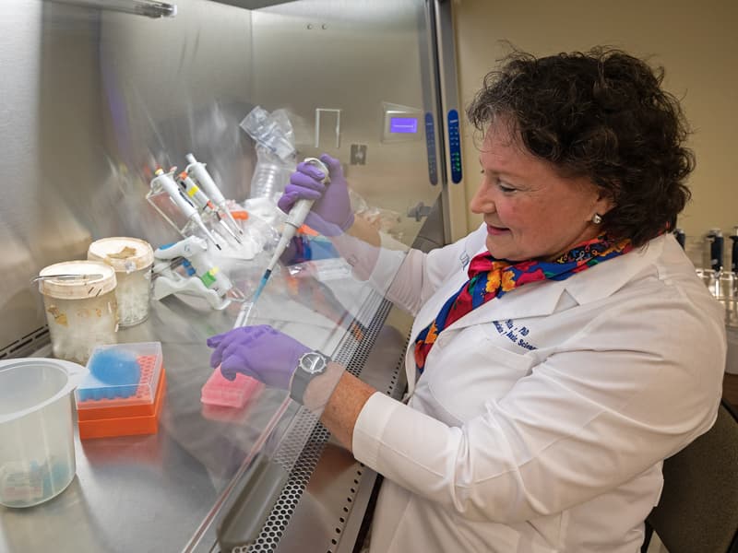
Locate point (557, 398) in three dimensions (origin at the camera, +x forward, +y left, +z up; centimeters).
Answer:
(85, -29, -19)

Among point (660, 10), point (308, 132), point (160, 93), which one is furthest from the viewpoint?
point (660, 10)

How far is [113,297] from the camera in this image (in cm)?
104

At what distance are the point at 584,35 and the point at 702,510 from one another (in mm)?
2125

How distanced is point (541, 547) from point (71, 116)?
125 centimetres

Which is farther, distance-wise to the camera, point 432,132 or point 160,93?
point 432,132

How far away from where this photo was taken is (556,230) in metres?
0.98

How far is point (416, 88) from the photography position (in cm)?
233

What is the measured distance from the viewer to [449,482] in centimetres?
86

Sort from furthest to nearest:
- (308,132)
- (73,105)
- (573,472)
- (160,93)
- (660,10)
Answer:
1. (660,10)
2. (308,132)
3. (160,93)
4. (73,105)
5. (573,472)

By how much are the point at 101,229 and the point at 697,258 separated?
245 centimetres

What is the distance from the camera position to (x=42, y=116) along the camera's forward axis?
112cm

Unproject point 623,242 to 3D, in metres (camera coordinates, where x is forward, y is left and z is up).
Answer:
(0.98, -0.45, 0.06)

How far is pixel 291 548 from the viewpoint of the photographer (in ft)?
2.41

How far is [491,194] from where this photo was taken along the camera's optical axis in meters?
1.00

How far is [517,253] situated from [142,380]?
685 millimetres

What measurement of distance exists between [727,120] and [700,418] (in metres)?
2.03

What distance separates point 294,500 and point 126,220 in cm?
87

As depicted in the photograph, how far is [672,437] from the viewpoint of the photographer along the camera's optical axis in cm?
85

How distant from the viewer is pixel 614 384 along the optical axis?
2.72ft

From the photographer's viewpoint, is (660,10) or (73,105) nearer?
(73,105)

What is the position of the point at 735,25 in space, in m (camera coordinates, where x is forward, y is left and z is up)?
(2.28, -1.50, 1.03)

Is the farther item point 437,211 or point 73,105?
point 437,211
